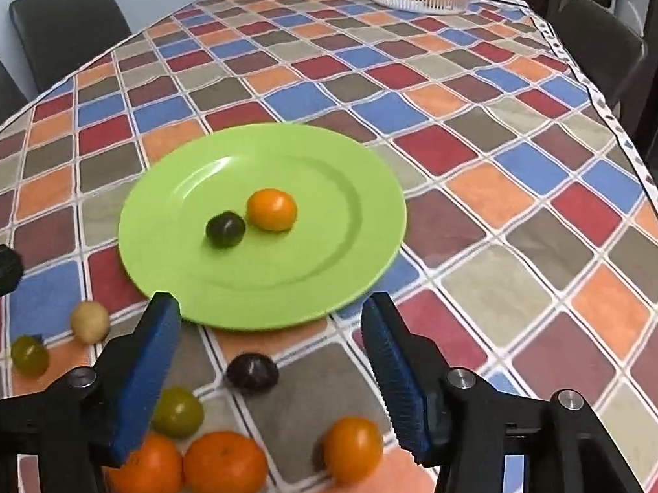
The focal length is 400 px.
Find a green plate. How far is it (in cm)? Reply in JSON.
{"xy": [281, 279], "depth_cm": 26.5}
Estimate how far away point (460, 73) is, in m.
0.507
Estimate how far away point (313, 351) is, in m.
0.227
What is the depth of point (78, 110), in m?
0.512
